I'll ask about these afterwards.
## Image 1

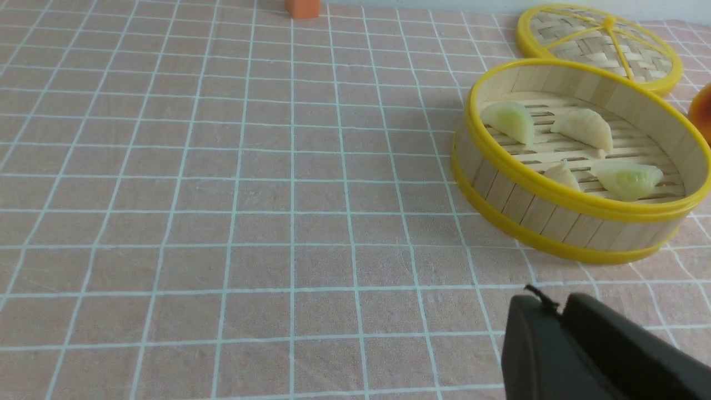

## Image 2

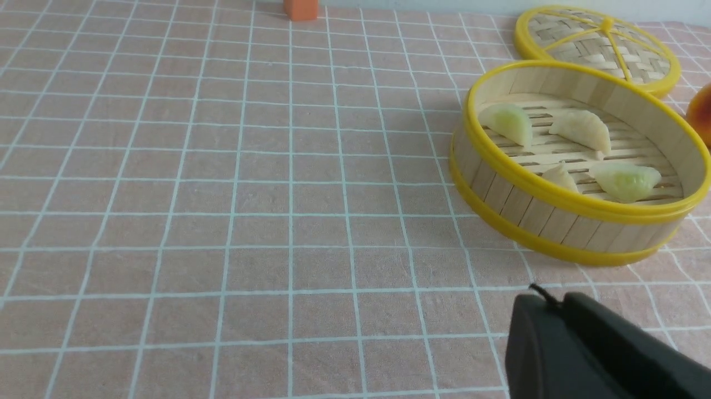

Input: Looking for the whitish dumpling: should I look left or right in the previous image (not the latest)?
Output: Right
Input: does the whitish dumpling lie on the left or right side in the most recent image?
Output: Right
